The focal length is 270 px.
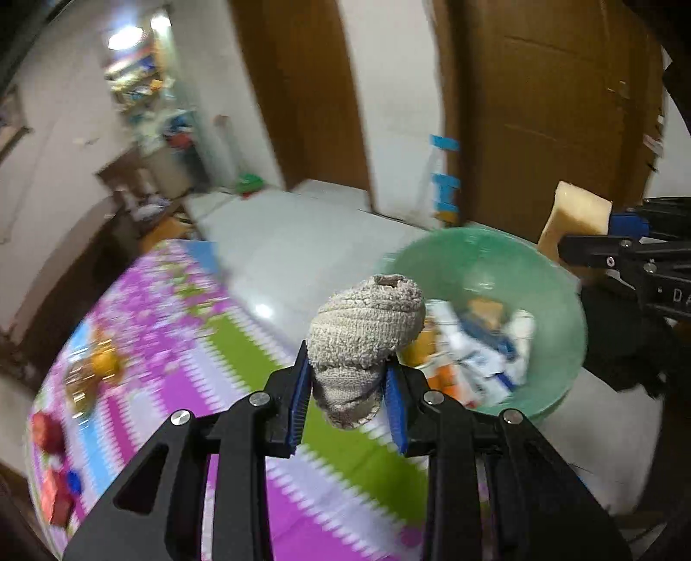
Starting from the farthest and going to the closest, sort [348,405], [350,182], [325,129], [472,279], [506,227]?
[350,182] > [325,129] > [506,227] > [472,279] > [348,405]

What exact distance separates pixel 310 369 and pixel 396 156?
1.409m

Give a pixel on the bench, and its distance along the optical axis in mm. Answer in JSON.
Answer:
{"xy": [242, 345], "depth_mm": 252}

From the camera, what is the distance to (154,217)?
4.734 ft

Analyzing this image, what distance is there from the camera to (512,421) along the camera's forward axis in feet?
0.200

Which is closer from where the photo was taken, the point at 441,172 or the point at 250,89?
the point at 441,172

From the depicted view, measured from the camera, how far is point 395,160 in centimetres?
130.3

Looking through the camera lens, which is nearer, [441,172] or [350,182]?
[441,172]

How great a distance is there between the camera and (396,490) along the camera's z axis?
14.7 centimetres

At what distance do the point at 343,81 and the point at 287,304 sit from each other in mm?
1382

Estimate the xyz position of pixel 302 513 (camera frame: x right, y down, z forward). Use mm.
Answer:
(-34, 166, 142)

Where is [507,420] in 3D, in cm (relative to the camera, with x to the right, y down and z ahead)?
(4.8, 4.0, 6.2)

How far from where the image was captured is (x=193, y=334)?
27.4 centimetres

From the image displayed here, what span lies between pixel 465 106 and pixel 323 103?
999 millimetres

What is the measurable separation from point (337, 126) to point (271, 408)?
6.245ft

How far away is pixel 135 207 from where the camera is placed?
1.534 metres

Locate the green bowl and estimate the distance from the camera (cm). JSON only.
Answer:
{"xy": [557, 276], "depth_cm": 25.9}

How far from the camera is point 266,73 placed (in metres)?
1.414

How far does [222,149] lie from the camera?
204.9cm
